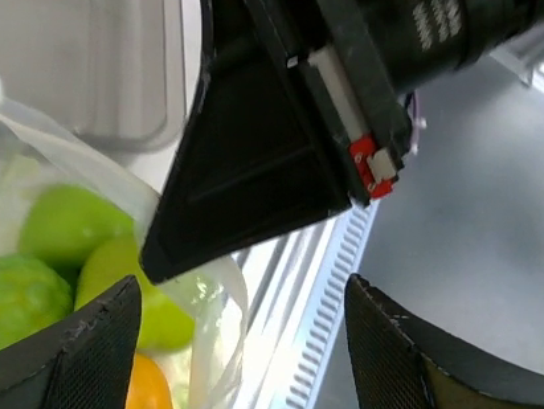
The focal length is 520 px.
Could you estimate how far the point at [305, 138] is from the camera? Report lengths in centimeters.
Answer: about 16.1cm
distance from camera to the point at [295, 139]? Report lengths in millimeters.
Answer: about 162mm
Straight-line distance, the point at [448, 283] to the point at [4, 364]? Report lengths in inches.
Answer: about 21.4in
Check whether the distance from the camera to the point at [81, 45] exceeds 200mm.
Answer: yes
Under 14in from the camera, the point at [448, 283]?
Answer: no
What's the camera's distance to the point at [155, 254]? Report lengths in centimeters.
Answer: about 18.4cm
